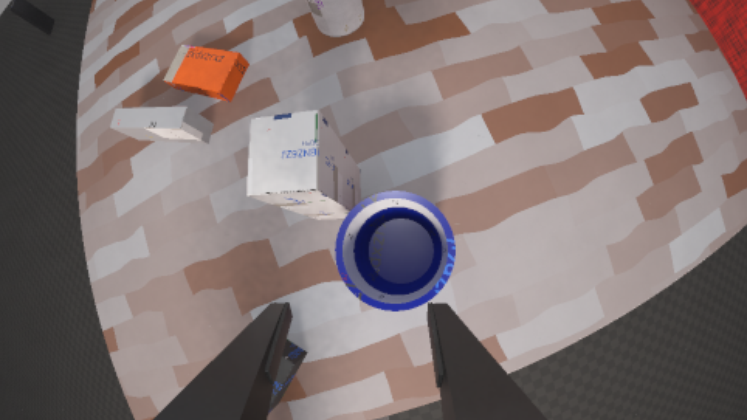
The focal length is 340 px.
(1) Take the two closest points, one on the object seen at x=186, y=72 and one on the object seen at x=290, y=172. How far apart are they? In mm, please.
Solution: 133
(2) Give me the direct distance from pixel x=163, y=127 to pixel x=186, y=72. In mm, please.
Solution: 81
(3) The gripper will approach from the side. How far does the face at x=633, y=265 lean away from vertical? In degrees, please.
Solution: 90
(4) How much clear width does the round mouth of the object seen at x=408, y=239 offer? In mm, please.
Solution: 65
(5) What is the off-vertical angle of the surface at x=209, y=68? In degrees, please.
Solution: 90
